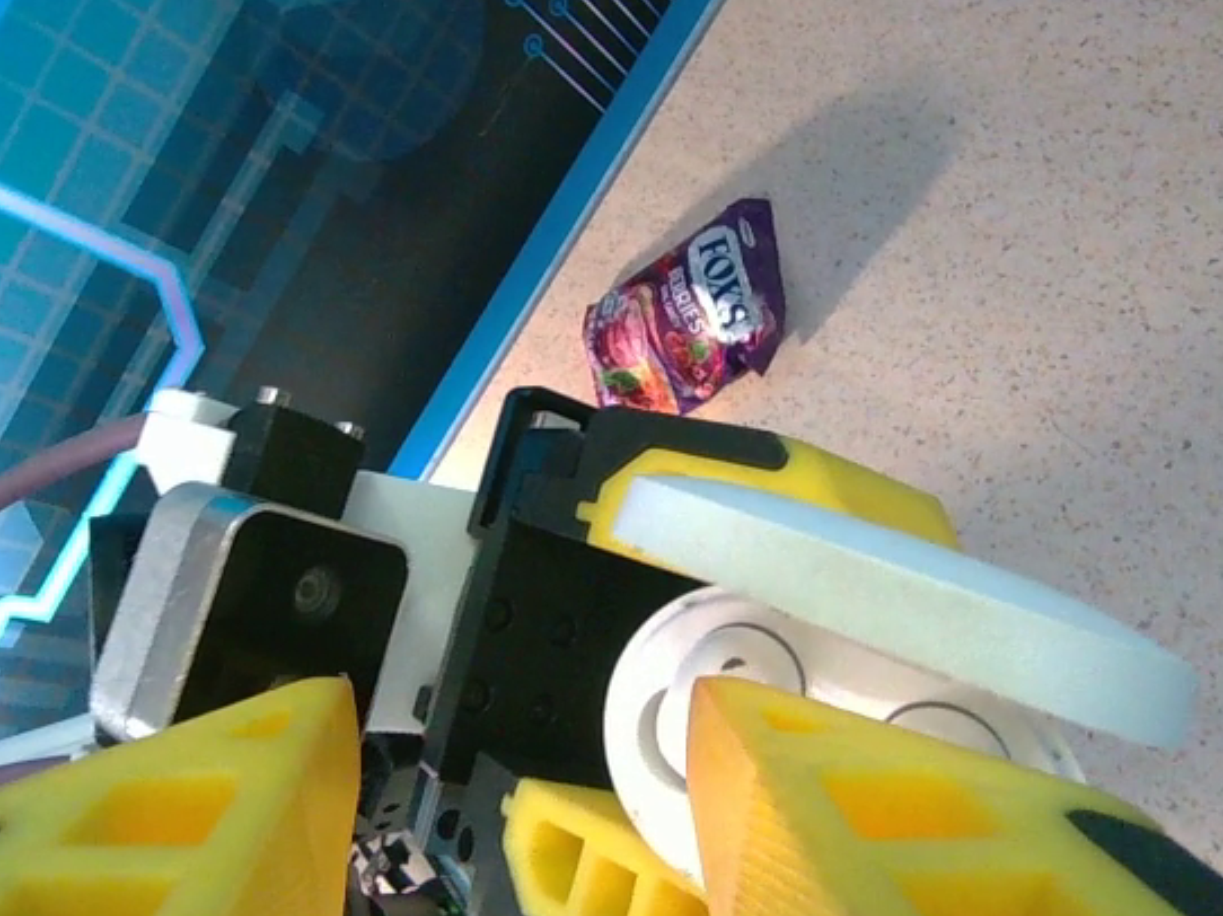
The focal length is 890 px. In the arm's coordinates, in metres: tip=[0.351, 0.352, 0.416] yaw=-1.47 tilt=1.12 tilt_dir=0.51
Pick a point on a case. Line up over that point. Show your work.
Case: at (653, 662)
Where the gripper would land: (1149, 842)
Offset right in the image ~ -0.004 m
Offset up in the image ~ 0.012 m
Image right, in the arm's axes = (cos(yaw), sin(yaw)) = (cos(-1.47), sin(-1.47)) = (0.101, -0.995)
Image up, in the arm's axes = (-sin(yaw), cos(yaw)) = (0.995, 0.101)
Move = offset right * image right + offset up * image up = -0.004 * (0.101, -0.995) + 0.012 * (0.995, 0.101) = (0.012, 0.005) m
Target = tip + move = (0.351, 0.352) + (0.012, 0.005) = (0.363, 0.357) m
Length of the move = sqrt(0.012**2 + 0.005**2) = 0.013 m
Lined up before the move (within 0.02 m)? 0.013 < 0.02, so yes
